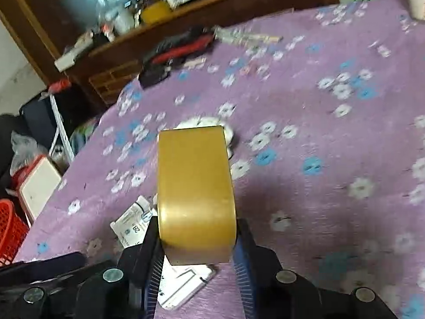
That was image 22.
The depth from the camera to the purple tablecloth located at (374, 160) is 213 mm.
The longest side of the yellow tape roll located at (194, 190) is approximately 64 mm.
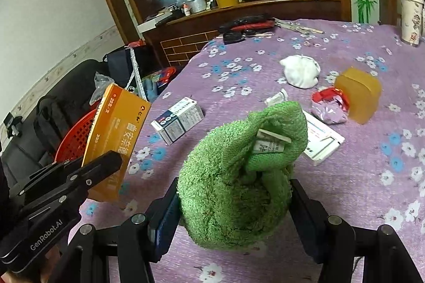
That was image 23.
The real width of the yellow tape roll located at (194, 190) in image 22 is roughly 33 mm.
